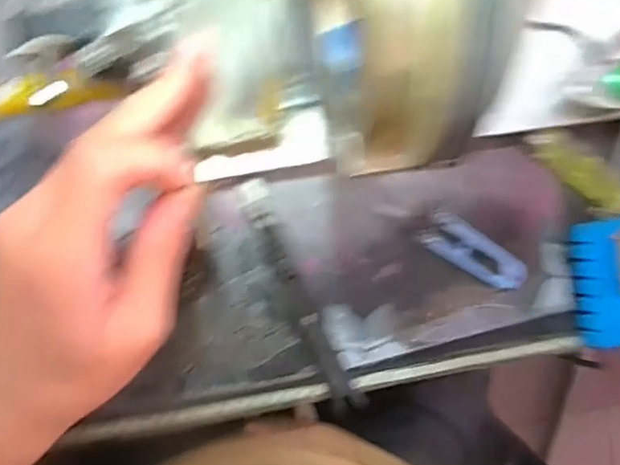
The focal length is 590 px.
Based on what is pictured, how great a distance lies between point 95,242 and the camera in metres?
0.196

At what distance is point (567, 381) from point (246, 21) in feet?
3.160

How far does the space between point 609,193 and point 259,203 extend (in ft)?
0.731

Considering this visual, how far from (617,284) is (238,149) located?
253 millimetres

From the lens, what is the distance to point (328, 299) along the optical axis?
37.4 centimetres

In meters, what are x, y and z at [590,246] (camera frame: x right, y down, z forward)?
(0.181, 0.010, 0.382)

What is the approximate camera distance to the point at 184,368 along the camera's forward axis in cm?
36.4

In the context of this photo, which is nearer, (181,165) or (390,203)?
(181,165)

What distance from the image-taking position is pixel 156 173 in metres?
0.204

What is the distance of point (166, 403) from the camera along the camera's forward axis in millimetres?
362

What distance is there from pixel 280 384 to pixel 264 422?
4.71 inches

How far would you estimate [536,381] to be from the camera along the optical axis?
1045mm

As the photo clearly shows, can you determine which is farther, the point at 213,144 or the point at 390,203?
the point at 390,203

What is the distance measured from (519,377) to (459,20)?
3.236 feet

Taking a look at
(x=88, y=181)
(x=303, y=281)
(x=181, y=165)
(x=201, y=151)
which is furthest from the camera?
(x=303, y=281)

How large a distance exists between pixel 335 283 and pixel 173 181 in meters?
0.185

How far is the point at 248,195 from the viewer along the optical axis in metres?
0.361

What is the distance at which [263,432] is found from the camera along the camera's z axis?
1.555 ft

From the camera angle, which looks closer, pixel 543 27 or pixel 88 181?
pixel 88 181

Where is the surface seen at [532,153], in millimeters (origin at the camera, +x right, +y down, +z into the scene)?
(142, -48, 384)

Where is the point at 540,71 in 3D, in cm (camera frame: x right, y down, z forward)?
(14.5, -10.0, 38.8)

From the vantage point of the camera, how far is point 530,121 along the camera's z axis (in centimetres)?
38.3

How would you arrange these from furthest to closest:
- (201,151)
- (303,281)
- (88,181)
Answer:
(303,281) → (201,151) → (88,181)
